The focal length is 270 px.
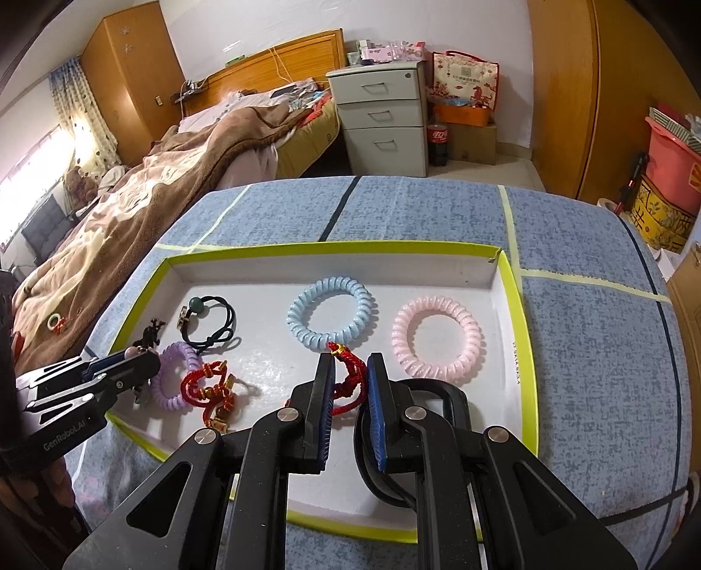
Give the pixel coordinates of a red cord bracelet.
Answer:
(351, 372)

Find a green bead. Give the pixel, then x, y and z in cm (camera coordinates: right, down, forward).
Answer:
(196,304), at (-12.2, 0.8, 19.3)

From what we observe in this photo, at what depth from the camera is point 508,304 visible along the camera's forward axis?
128 millimetres

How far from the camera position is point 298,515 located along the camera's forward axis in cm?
7.9

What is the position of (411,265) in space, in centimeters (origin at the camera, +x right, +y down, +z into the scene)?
(3.9, -1.8, 16.5)

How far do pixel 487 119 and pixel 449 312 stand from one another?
1.426 metres

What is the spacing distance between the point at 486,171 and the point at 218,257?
141.7cm

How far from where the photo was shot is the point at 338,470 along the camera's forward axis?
112mm

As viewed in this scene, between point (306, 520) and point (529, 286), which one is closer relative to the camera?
point (306, 520)

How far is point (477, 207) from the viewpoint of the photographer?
211 mm

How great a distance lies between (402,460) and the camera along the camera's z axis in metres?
0.061

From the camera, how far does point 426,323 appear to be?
0.153 meters

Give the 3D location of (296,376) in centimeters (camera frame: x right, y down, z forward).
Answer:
(-3.0, 4.7, 14.9)

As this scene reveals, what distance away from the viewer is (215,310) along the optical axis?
0.642 ft

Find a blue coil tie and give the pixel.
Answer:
[331, 318]

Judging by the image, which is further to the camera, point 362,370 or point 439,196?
point 439,196

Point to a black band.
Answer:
[447, 394]

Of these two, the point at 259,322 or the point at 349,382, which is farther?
the point at 259,322

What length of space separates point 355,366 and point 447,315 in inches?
2.68

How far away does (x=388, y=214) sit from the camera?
0.226 m

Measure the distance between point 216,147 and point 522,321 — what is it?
0.806 m
